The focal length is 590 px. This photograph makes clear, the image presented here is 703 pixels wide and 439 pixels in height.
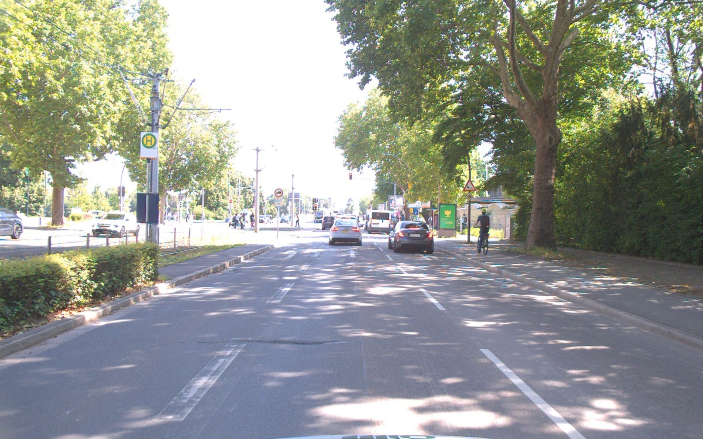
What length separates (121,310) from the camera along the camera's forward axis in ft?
33.2

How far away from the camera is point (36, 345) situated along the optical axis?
24.3ft

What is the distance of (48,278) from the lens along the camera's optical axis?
8.60 meters

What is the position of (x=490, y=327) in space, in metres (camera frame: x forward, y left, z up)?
(8.79, -1.98, -1.58)

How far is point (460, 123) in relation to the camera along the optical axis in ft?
127

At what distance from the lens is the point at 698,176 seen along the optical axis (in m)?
17.5

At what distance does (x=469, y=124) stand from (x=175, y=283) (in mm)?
26120

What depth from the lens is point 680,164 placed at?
1918 centimetres

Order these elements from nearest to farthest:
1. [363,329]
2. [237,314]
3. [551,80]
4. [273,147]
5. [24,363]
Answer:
[24,363], [363,329], [237,314], [551,80], [273,147]

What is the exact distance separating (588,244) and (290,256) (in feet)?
43.2

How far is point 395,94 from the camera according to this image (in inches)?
1181

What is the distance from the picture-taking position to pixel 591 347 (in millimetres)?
7514

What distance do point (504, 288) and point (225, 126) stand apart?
219 ft

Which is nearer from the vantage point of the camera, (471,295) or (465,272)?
(471,295)

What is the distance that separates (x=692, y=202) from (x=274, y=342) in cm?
1545

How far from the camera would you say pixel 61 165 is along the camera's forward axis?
1825 inches

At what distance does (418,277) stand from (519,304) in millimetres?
5012

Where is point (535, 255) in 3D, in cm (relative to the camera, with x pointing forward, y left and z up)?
(2133, -643, -136)

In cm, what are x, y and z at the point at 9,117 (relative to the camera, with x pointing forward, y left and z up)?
(4441, 2612, 705)

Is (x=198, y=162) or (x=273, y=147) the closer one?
(x=273, y=147)

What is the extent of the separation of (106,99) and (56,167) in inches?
333

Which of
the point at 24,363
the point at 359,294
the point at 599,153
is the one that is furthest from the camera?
the point at 599,153

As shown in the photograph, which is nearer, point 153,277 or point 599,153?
point 153,277
